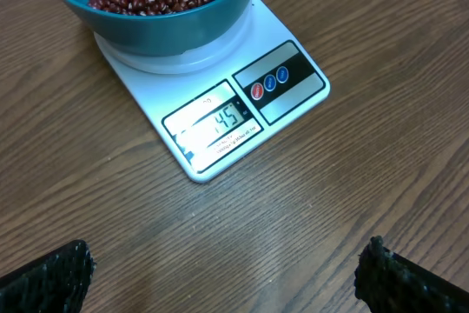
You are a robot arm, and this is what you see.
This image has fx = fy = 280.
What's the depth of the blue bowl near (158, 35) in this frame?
0.183m
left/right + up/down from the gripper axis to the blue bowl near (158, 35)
Left 0.046m and up 0.063m
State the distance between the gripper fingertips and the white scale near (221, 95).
0.171m
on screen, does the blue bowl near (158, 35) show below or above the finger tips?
Above
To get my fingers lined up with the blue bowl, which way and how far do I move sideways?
Left 0.046m
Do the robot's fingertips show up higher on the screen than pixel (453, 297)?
Yes
